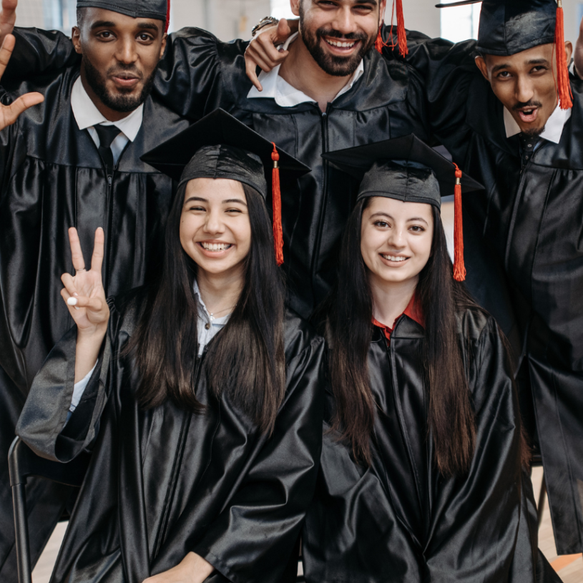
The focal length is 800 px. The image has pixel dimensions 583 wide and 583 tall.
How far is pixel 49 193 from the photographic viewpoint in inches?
89.9

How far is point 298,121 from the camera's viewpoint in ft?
7.93

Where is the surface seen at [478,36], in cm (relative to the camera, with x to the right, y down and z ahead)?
(55, -75, 232)

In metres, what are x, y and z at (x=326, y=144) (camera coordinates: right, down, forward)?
(0.11, -0.45, 2.41)

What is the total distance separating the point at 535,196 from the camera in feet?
7.73

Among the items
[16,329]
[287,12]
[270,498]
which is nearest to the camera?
[270,498]

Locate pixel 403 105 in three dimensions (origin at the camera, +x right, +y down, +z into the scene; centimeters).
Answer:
(35, -59, 250)

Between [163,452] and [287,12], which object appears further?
[287,12]

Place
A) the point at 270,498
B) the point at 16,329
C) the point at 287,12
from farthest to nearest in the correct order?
the point at 287,12, the point at 16,329, the point at 270,498

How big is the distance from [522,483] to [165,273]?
1106 mm

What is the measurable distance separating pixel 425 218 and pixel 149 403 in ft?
2.83

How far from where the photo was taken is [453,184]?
2214mm

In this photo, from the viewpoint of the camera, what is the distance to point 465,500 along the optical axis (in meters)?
2.02

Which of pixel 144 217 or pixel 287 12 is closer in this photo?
pixel 144 217

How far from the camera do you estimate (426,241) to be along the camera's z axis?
211 cm

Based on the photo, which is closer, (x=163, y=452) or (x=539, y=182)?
(x=163, y=452)

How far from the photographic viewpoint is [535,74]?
2.25 meters

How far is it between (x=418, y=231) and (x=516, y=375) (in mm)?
686

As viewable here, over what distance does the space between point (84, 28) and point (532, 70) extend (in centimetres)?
127

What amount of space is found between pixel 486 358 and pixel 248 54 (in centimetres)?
114

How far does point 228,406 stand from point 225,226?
17.7 inches

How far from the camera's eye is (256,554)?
6.17ft

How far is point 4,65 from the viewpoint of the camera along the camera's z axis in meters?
2.01
